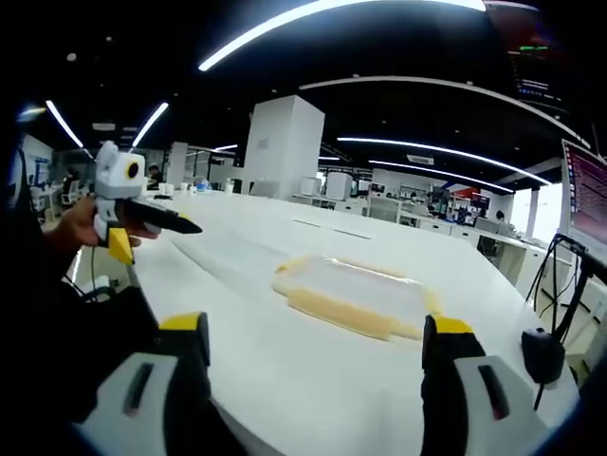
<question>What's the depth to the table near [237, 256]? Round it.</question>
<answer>It's 0.33 metres away.</answer>
